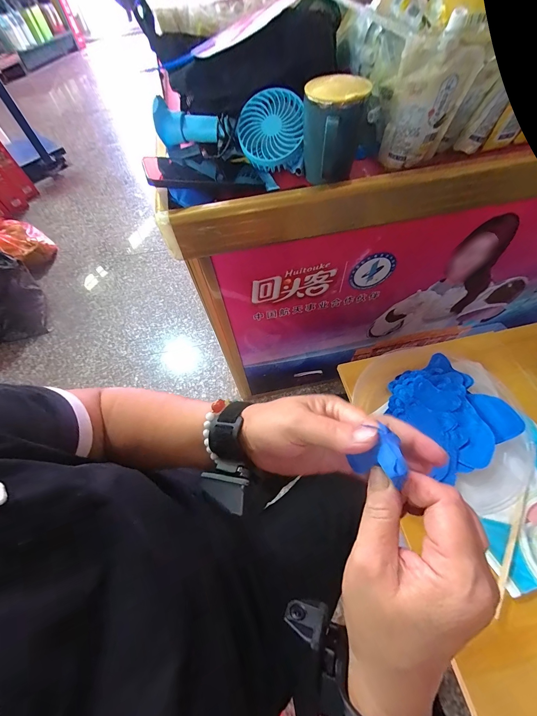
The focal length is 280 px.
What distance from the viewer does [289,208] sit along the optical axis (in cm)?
37.4

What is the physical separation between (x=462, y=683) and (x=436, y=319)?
26.37 inches

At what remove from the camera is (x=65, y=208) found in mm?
1355

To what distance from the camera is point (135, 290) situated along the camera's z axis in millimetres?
1183

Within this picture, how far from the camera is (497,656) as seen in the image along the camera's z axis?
1.001 ft

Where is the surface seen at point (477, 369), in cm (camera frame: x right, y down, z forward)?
(33.7, 1.8, 44.8)

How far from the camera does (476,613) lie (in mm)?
139

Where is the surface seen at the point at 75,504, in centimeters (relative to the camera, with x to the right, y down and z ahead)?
(-12.8, 9.7, 18.5)

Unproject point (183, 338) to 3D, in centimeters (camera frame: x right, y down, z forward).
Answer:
(-33.1, -7.7, 108.9)

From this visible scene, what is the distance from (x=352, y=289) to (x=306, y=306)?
9.7cm

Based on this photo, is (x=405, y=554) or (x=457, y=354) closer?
(x=405, y=554)

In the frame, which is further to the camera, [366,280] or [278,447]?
[366,280]

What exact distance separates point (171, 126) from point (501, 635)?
2.612 feet

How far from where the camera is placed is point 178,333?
1098 mm

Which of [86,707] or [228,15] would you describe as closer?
[86,707]

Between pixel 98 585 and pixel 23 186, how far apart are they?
1880mm

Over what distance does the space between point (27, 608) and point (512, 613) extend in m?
0.48

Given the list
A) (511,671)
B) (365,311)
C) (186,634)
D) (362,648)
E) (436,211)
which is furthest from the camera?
(365,311)

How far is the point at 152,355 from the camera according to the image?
1048 mm

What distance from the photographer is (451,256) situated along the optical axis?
1.779ft

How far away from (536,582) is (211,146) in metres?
0.72

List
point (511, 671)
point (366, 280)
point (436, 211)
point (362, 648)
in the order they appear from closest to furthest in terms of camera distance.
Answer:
point (362, 648) < point (511, 671) < point (436, 211) < point (366, 280)

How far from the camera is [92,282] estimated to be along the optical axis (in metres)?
1.19
